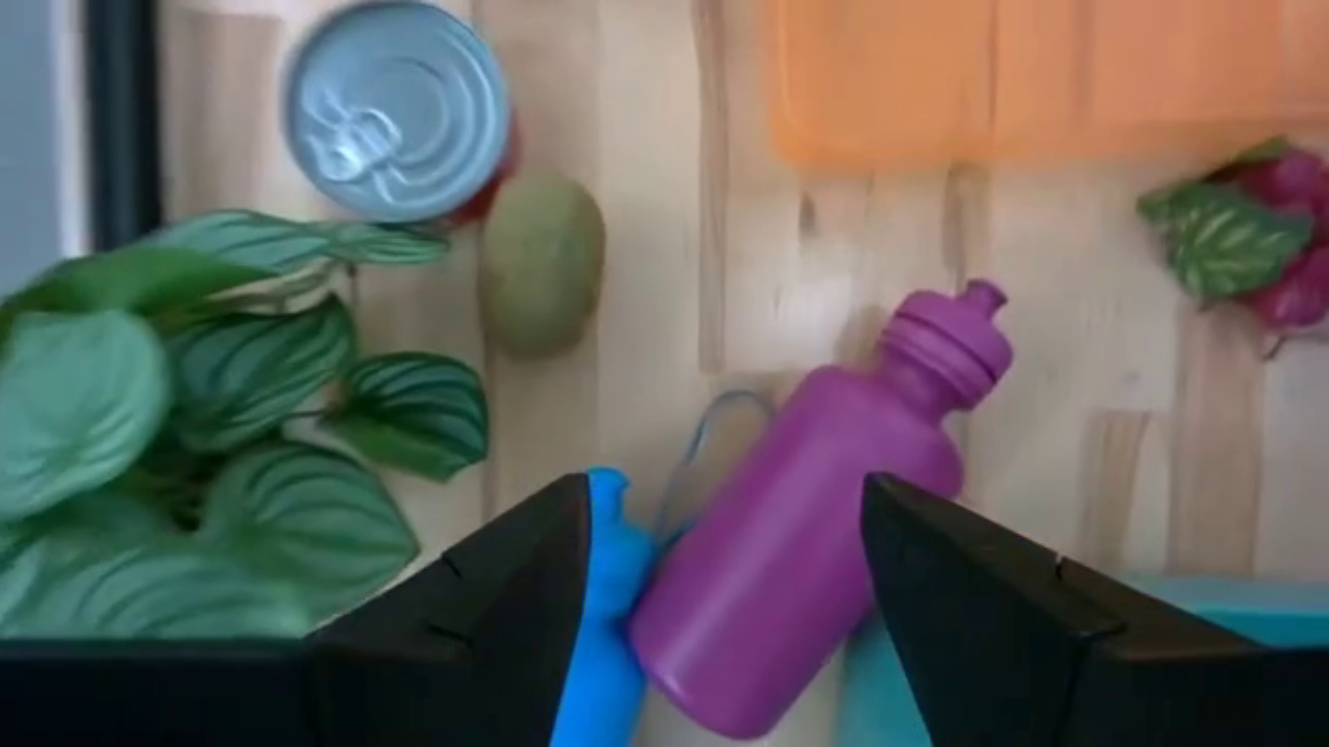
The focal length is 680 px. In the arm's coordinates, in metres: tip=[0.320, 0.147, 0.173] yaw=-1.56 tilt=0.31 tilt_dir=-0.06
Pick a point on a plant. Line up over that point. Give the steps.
Plant: at (187, 449)
Where the gripper would land: (686, 406)
Offset right in the picture: about -0.142 m
Offset up in the picture: about -0.002 m
Picture right, in the arm's axes = (cos(yaw), sin(yaw)) = (cos(-1.56), sin(-1.56)) = (0.011, -1.000)
Picture up, in the arm's axes = (-sin(yaw), cos(yaw)) = (1.000, 0.011)
Move = offset right * picture right + offset up * picture up = -0.142 * (0.011, -1.000) + (-0.002) * (1.000, 0.011) = (-0.004, 0.142) m
Target = tip + move = (0.320, 0.147) + (-0.004, 0.142) = (0.316, 0.289) m
Length of the move = sqrt((-0.004)^2 + 0.142^2) = 0.142 m
Lined up before moving (within 0.02 m)? 0.142 >= 0.02, so no
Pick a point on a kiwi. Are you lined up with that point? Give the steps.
Kiwi: at (538, 262)
Where the gripper would land: (686, 406)
Offset right in the picture: about -0.056 m
Offset up in the picture: about 0.057 m
Picture right, in the arm's axes = (cos(yaw), sin(yaw)) = (cos(-1.56), sin(-1.56)) = (0.011, -1.000)
Picture up, in the arm's axes = (-sin(yaw), cos(yaw)) = (1.000, 0.011)
Move = offset right * picture right + offset up * picture up = -0.056 * (0.011, -1.000) + 0.057 * (1.000, 0.011) = (0.056, 0.057) m
Target = tip + move = (0.320, 0.147) + (0.056, 0.057) = (0.376, 0.204) m
Length of the move = sqrt(0.056^2 + 0.057^2) = 0.080 m
Lined up (within 0.02 m)? 0.080 >= 0.02, so no
